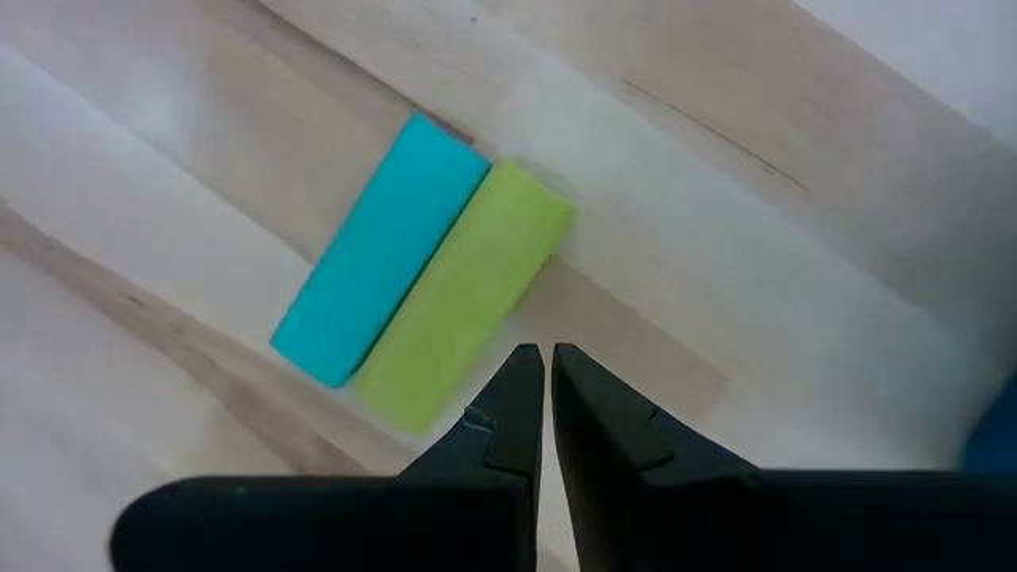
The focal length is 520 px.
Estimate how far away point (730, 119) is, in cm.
13.7
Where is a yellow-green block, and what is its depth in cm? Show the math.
Location: (506, 232)
Edges: (384, 415), (539, 184)
Size in pixels = sqrt((539 - 384)^2 + (415 - 184)^2) = 278 px
Real size ≈ 7.5 cm
Distance from the camera = focal length * real size / size in pixels = 520 * 7.5 / 278 = 14.0 cm
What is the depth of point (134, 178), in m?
0.160
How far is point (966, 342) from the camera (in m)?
0.136
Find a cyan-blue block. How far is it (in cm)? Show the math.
Location: (429, 175)
Edges: (301, 367), (454, 136)
Size in pixels = sqrt((454 - 301)^2 + (367 - 136)^2) = 277 px
Real size ≈ 7.6 cm
Distance from the camera = focal length * real size / size in pixels = 520 * 7.6 / 277 = 14.3 cm
